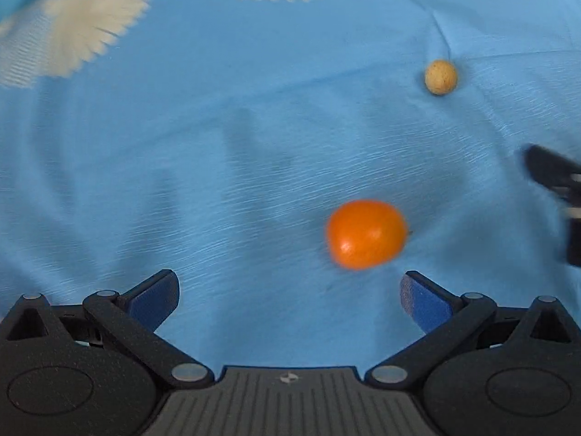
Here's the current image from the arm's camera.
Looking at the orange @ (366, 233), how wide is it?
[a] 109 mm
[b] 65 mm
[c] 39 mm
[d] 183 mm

[c] 39 mm

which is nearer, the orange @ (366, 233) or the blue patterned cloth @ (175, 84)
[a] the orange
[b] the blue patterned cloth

[a] the orange

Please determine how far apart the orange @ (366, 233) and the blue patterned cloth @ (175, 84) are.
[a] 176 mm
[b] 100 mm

[a] 176 mm

